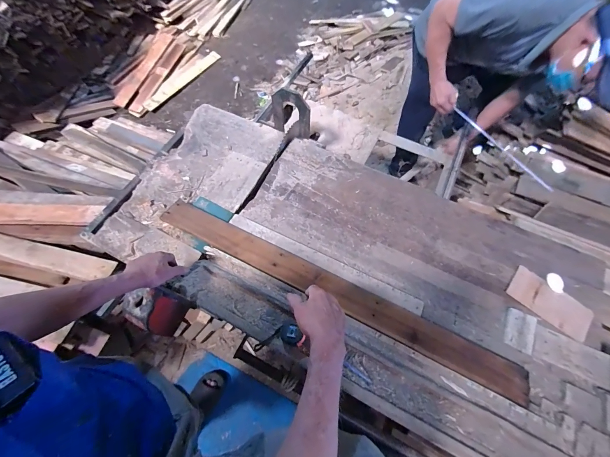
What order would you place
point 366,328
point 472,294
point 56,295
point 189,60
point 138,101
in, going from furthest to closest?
point 189,60
point 138,101
point 472,294
point 366,328
point 56,295

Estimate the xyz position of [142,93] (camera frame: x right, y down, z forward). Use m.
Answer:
(-1.309, -1.090, 2.167)

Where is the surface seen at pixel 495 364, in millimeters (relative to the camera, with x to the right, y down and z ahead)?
(479, 343, 679)

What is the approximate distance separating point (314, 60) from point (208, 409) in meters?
2.592

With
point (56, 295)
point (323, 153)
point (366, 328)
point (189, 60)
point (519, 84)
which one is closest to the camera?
point (56, 295)

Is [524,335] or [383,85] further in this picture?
[383,85]

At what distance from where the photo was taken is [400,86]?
179.8 cm

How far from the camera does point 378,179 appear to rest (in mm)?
963

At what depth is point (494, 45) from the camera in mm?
950

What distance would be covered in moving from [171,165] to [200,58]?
189.6 centimetres

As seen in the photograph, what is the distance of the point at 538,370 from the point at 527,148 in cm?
103.6

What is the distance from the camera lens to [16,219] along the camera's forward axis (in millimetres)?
983

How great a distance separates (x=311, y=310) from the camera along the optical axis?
44.4 cm

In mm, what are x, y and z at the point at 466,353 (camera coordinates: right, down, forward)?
(414, 320, 694)

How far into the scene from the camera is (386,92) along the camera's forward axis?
182.2 cm

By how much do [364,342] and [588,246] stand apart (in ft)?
3.321

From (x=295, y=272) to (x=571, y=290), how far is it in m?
0.824

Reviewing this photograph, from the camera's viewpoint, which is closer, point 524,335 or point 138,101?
point 524,335

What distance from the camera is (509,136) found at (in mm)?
1474

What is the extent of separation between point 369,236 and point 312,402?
1.978ft

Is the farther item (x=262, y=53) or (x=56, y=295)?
(x=262, y=53)

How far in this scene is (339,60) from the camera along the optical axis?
2.384m

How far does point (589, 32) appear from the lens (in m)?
0.773
